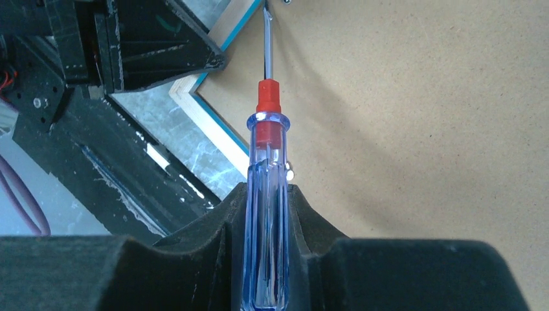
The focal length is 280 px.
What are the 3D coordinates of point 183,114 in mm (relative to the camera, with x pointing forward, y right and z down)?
(252, -86, -36)

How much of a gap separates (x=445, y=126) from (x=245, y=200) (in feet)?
0.493

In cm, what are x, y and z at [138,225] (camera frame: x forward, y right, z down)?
(28.6, -14.5, 7.3)

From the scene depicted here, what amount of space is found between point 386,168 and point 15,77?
0.382 meters

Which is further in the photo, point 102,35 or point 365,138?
point 365,138

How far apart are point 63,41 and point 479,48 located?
0.759 feet

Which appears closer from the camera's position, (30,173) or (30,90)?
(30,90)

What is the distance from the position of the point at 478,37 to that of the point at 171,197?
27.5cm

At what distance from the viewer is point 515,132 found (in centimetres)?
17.6

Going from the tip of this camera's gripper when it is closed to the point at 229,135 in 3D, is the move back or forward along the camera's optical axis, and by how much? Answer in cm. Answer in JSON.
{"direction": "forward", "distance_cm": 7.6}

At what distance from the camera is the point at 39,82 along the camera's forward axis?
11.32 inches

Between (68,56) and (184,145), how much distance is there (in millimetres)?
129

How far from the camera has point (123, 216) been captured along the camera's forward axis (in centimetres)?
29.0

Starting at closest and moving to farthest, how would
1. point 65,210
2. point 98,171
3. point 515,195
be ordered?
point 515,195 → point 98,171 → point 65,210

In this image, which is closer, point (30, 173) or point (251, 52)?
point (251, 52)

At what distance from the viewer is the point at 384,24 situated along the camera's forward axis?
7.39 inches

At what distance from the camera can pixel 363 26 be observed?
192mm

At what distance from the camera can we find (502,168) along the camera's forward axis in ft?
0.597

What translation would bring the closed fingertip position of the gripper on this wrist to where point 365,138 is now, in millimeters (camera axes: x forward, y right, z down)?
(57, 69, -30)

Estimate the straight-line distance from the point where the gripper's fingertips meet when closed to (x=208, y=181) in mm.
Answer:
123

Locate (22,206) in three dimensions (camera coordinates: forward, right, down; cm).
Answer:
(34.7, -32.1, 6.5)

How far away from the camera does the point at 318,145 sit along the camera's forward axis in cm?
21.8

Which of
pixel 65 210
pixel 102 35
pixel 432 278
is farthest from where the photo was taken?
pixel 65 210

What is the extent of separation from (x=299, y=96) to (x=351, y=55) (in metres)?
0.047

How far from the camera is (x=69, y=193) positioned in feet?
1.028

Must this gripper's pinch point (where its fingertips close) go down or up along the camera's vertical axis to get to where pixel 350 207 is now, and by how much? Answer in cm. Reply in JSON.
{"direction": "down", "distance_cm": 2.2}

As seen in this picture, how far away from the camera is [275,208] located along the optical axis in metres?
0.104
